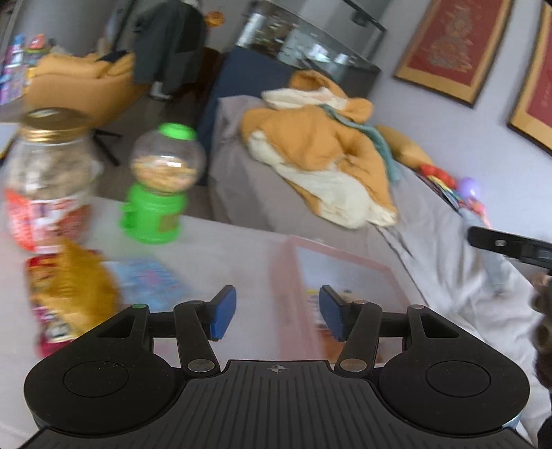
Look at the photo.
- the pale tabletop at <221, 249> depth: 36.7 cm
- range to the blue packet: 22.9 cm
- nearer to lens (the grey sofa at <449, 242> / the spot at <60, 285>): the spot at <60, 285>
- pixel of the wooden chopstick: not in this picture
